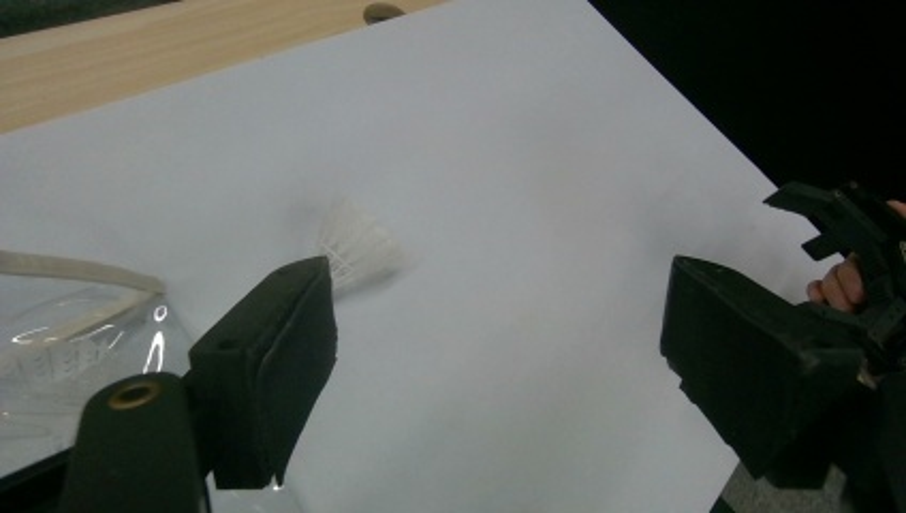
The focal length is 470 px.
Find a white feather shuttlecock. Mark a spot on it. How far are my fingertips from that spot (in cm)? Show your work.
Where the fingertips would meet: at (492, 287), depth ≈ 11.4 cm
White feather shuttlecock: at (357, 242), depth ≈ 29.0 cm
Forward = object depth − fingertip depth = 29.0 − 11.4 = 17.6 cm
Right of the fingertips ≈ -6.9 cm
Down from the fingertips ≈ -1.6 cm
Distance = √(forward² + right² + down²) = √(17.6² + (-6.9)² + (-1.6)²) = 19.0 cm
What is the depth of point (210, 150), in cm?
33.6
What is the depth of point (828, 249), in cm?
35.3
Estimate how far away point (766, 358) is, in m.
0.068
